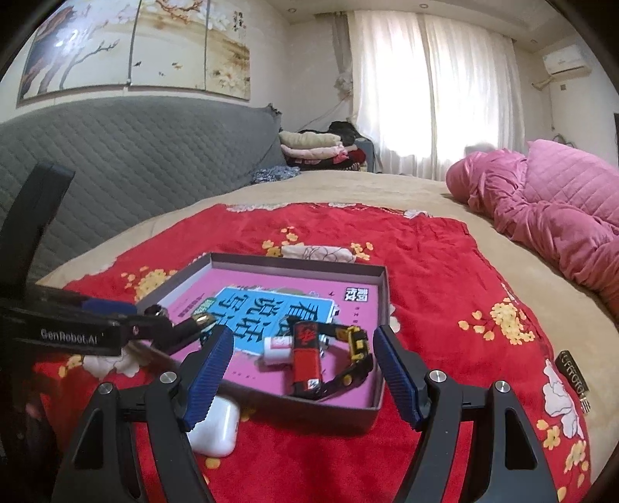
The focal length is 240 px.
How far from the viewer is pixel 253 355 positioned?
0.748 ft

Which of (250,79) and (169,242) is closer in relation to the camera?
(169,242)

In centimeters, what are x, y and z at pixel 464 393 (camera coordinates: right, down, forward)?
(6.0, 4.8, 6.6)

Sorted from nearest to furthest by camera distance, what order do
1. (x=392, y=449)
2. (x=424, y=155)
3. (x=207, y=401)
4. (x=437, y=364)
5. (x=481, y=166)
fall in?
1. (x=207, y=401)
2. (x=392, y=449)
3. (x=437, y=364)
4. (x=481, y=166)
5. (x=424, y=155)

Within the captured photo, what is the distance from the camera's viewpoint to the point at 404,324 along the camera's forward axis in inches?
10.17

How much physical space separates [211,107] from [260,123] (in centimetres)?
55.5

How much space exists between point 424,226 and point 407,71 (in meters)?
2.638

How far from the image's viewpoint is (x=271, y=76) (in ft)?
6.244

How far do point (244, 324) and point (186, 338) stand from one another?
0.235ft

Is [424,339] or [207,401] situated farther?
[424,339]

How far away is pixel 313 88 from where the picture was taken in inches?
92.61

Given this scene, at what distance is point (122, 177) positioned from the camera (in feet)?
2.135

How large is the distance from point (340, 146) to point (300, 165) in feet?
1.238

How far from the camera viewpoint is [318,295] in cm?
32.6

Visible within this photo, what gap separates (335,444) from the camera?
0.145 meters

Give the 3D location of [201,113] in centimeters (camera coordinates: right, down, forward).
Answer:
(-55.2, -80.7, 100.0)

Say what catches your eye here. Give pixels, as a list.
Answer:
- glaring curtained window (426, 97)

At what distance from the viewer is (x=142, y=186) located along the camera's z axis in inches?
29.23
